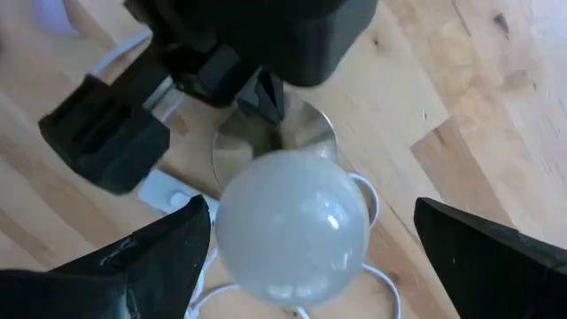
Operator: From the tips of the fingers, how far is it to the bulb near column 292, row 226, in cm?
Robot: 1.8 cm
